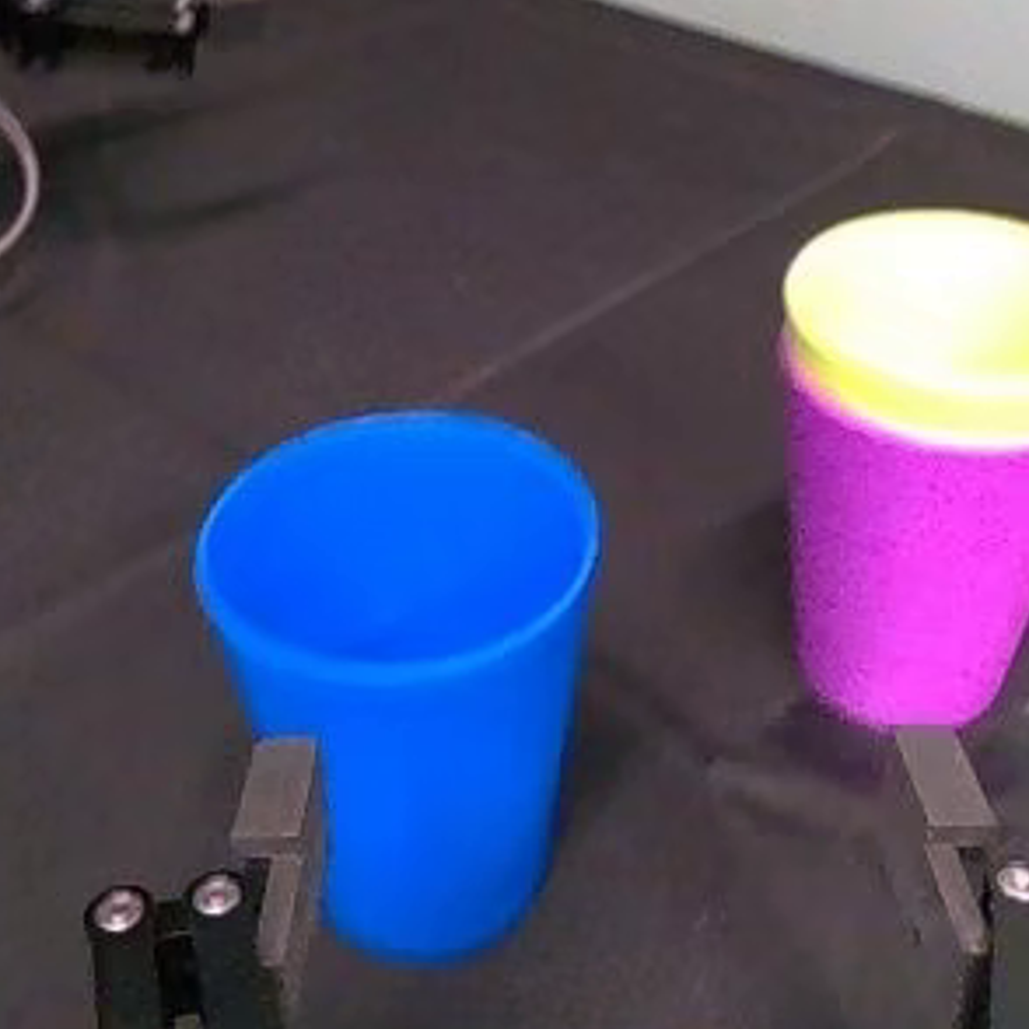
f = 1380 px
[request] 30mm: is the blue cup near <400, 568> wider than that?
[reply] yes
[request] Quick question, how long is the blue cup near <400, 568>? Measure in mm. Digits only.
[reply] 93
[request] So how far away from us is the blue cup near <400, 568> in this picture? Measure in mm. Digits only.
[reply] 260
